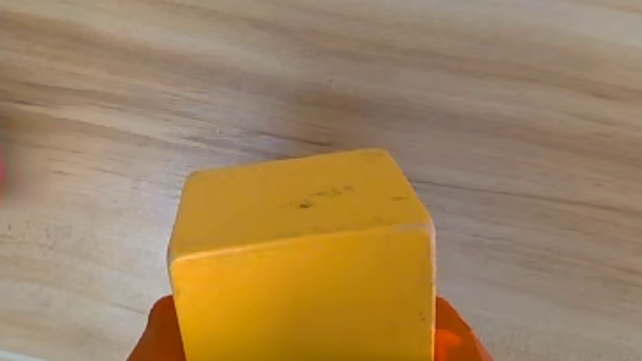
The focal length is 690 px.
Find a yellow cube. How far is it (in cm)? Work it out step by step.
Pixel: (300, 257)
Endpoints: (179, 317), (433, 286)
Apparent size = √((433 − 179)² + (317 − 286)²) = 256 px
Actual size ≈ 4.2 cm
Depth = focal length × actual size / apparent size = 690 × 4.2 / 256 = 11.3 cm
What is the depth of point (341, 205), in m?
0.12
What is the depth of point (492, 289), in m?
0.25
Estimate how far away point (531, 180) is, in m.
0.24
